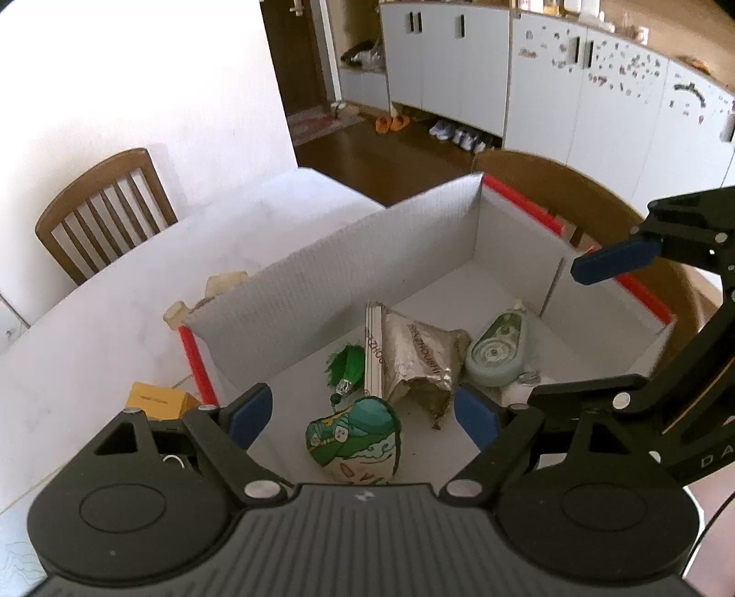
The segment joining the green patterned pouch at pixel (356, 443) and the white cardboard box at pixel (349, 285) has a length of 0.13 m.
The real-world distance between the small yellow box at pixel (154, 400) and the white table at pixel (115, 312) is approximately 0.21 m.
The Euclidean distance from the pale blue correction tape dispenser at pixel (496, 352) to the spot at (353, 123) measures 2.69 m.
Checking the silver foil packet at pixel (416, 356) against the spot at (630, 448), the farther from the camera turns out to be the silver foil packet at pixel (416, 356).
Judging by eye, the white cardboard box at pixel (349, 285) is 0.28 m from the camera.
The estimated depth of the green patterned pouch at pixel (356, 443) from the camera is 0.20 m.
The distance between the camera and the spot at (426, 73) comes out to 1.82 m.
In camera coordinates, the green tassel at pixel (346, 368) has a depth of 0.26 m.
